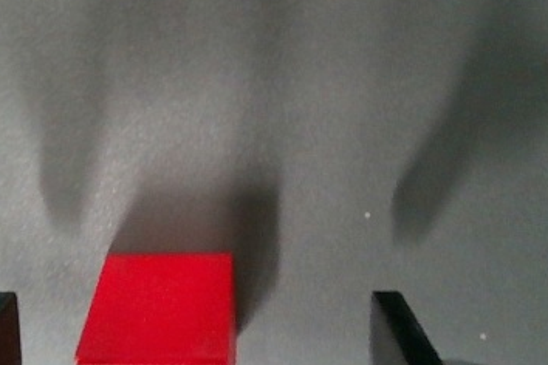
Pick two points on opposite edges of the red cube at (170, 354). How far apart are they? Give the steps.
Real size: about 3.6 cm
Endpoints: (76, 354), (234, 354)
Size in the image = 234 - 76 = 158 px
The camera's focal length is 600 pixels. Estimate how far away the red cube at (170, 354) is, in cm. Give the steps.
Distance from the camera = focal length * real size / size in the image = 600 * 3.6 / 158 = 13.7 cm
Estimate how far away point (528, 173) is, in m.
0.148
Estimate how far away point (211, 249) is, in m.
0.163
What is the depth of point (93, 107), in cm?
14.5
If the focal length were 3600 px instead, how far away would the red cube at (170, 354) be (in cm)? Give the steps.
Distance from the camera = focal length * real size / size in the image = 3600 * 3.6 / 158 = 82.0 cm
